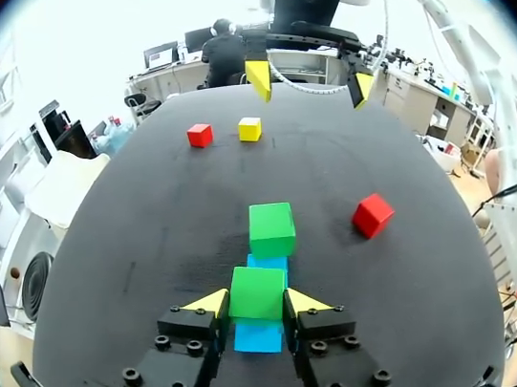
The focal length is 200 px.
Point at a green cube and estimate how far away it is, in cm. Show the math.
Pixel: (258, 288)
Opposite edges: (230, 291), (282, 295)
Apparent span = sqrt((282 - 230)**2 + (295 - 291)**2) = 52 px
Physical span ~ 2.8 cm
Depth = focal length * physical span / apparent span = 200 * 2.8 / 52 = 10.8 cm
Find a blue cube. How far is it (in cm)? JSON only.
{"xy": [275, 263], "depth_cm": 15.2}
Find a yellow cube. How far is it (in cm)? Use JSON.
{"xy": [249, 127], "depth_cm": 29.7}
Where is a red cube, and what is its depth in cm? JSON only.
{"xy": [373, 215], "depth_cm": 17.3}
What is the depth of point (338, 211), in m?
0.216
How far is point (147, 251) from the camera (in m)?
0.199
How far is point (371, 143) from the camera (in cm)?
30.5
